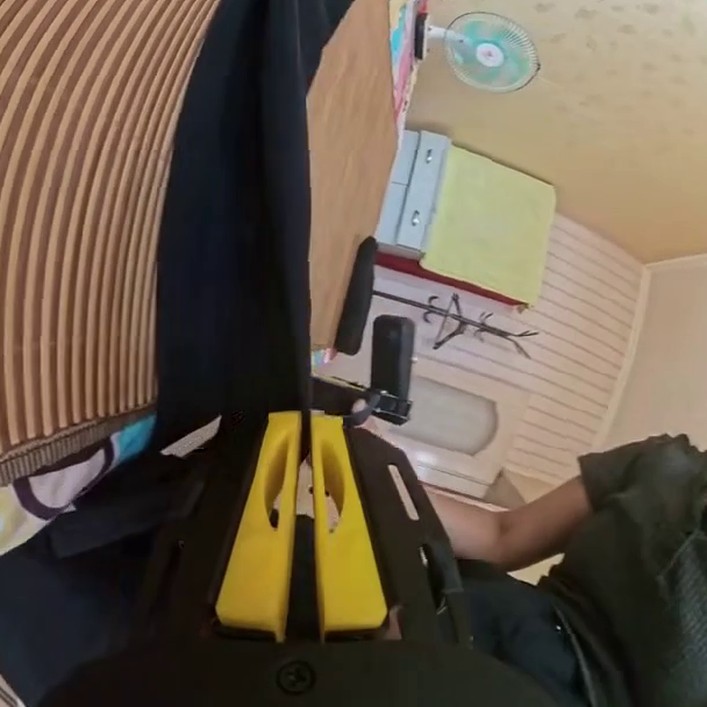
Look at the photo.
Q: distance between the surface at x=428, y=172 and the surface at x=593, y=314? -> 2.24 meters
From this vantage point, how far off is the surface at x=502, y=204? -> 2.68 meters
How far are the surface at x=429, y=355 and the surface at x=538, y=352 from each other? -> 1.17 meters
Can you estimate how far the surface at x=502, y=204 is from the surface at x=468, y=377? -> 1.68 meters
